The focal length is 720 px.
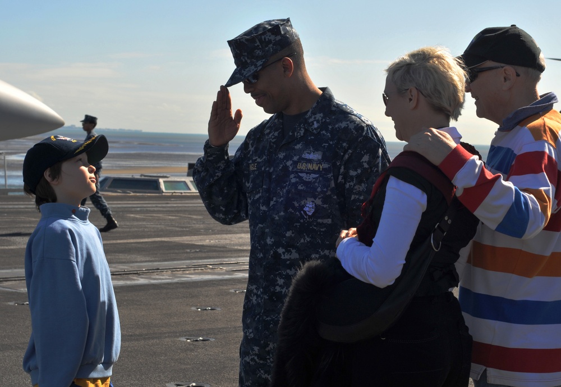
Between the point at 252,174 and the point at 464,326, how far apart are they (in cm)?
141

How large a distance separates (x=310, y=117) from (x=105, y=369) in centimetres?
139

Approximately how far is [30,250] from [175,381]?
106 inches

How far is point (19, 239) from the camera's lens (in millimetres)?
12805

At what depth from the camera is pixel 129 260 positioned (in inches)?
426

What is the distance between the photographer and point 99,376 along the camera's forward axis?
2.79 metres

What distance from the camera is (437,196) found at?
7.23 ft

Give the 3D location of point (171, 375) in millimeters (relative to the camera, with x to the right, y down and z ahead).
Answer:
(-814, 1356, 5352)

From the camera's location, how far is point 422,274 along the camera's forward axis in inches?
85.8

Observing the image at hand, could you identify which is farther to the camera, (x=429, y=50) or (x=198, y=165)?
(x=198, y=165)

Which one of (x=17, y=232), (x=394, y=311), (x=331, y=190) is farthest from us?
(x=17, y=232)

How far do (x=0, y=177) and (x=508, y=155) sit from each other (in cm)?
4387

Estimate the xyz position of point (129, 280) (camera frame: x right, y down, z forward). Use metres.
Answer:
(-1.94, 1.12, 9.23)

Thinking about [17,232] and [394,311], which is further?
[17,232]

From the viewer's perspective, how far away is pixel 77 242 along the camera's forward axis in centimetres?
280

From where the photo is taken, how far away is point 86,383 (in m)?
2.76

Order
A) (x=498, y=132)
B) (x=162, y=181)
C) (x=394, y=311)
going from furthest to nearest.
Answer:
1. (x=162, y=181)
2. (x=498, y=132)
3. (x=394, y=311)

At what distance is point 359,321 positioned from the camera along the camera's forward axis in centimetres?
217

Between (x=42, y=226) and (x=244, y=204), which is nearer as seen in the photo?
(x=42, y=226)

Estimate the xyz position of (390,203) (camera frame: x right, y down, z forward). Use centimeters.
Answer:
(33, 3, 213)

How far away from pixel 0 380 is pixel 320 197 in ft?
10.6

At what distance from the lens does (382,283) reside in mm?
2154

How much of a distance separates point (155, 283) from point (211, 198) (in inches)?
229
